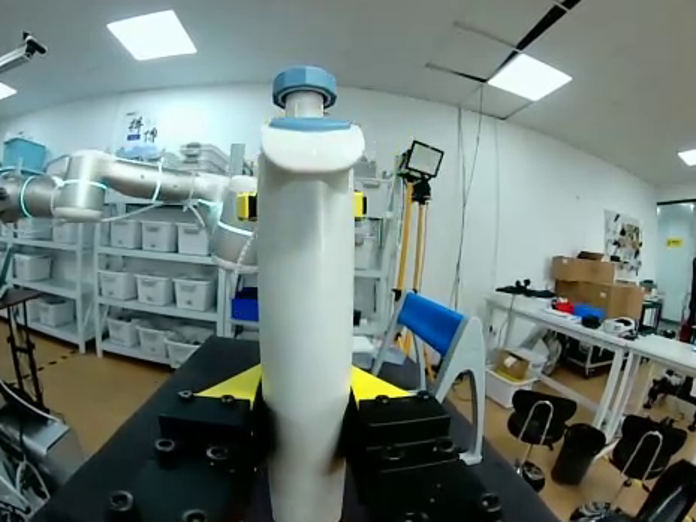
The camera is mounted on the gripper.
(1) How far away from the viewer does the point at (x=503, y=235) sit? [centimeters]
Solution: It's roughly 298.3 centimeters from the lens.
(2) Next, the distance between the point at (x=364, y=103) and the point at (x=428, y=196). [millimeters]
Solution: Looks like 1164 millimeters.
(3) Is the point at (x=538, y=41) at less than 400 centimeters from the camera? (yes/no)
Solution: yes
